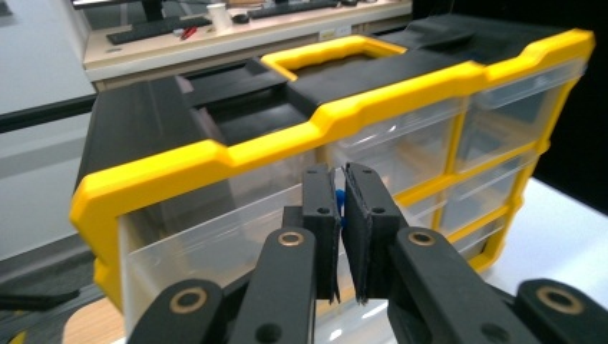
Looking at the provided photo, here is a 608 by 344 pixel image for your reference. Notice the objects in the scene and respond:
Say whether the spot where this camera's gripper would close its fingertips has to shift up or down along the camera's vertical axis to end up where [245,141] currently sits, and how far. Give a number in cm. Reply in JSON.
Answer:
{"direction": "up", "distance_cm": 2.4}

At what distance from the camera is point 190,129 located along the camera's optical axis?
17.5cm

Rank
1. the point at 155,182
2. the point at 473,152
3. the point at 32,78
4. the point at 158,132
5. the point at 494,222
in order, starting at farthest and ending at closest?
the point at 32,78 → the point at 494,222 → the point at 473,152 → the point at 158,132 → the point at 155,182

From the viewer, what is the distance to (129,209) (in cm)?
14.5

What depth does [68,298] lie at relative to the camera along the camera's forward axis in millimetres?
1218

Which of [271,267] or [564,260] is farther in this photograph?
[564,260]

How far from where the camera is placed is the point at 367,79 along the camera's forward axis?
0.694ft

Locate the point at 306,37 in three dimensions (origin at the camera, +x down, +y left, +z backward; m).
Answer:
(-0.566, -0.015, -1.311)

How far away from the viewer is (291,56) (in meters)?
0.282

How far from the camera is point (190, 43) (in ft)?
3.841

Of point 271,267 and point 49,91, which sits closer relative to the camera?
point 271,267

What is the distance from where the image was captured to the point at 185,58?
1.162 m

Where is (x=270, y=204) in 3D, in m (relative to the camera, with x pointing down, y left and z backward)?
(0.016, 0.016, -0.156)

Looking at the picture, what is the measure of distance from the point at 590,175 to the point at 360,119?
108.3cm

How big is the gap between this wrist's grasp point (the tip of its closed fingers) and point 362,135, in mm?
91

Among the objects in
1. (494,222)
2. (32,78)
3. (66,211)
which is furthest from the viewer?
(66,211)

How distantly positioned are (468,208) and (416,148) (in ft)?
0.445

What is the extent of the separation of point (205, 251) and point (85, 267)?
1.549m

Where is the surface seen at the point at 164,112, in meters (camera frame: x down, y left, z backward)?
(-0.038, 0.088, -0.198)

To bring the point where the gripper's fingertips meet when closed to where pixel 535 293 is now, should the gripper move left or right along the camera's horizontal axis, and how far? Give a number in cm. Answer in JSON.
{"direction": "right", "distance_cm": 3.2}

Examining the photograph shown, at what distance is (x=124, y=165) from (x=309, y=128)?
9.7cm

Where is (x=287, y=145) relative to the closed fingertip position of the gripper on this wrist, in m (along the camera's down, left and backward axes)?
(-0.021, 0.019, -0.057)

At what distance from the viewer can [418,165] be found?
0.252 metres

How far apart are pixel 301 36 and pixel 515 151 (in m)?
1.159

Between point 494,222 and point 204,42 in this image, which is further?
point 204,42

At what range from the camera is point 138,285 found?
0.414ft

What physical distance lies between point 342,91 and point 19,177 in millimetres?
1484
